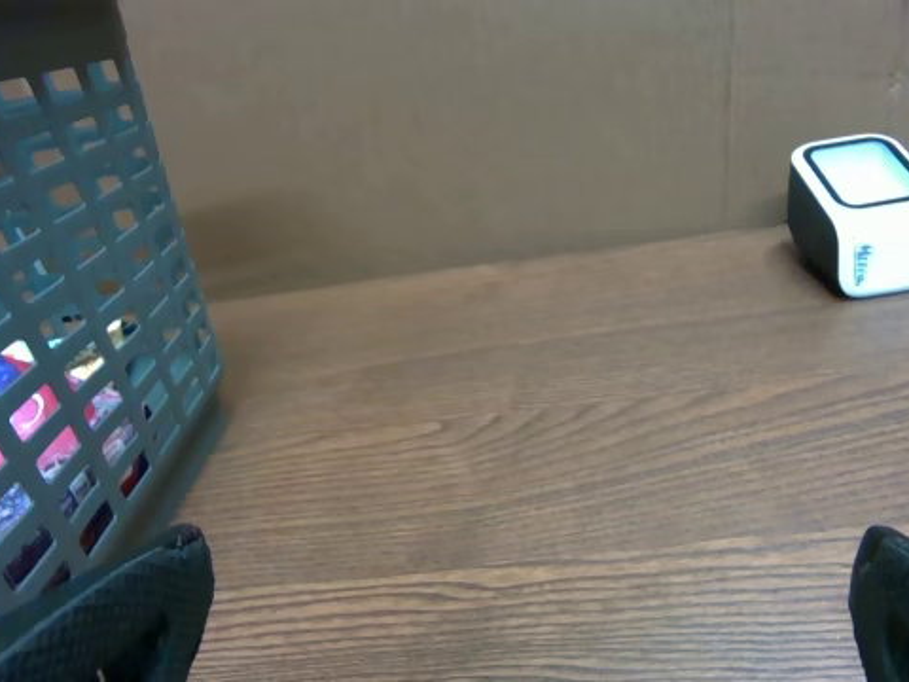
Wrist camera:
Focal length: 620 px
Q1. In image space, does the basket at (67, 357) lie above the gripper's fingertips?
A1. yes

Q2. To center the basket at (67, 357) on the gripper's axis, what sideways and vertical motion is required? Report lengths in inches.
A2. 8 inches to the left, 2 inches down

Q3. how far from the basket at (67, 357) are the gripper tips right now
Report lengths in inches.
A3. 11 inches

